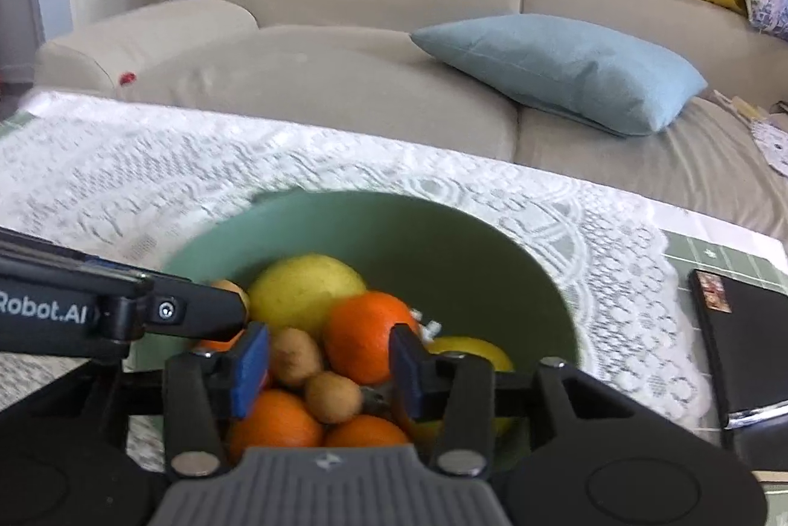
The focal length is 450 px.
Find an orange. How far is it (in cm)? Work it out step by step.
Pixel: (367, 338)
Endpoints: (340, 374), (392, 295)
Size in pixels = sqrt((392 - 340)^2 + (374 - 295)^2) = 95 px
Real size: about 4.3 cm
Distance = focal length * real size / size in pixels = 450 * 4.3 / 95 = 20.4 cm
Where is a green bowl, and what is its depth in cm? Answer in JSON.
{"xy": [458, 242], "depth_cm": 24.8}
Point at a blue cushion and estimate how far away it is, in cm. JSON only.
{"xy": [560, 72], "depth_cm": 55.8}
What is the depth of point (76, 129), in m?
0.581
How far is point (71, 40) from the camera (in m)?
0.847
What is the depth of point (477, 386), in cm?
8.1
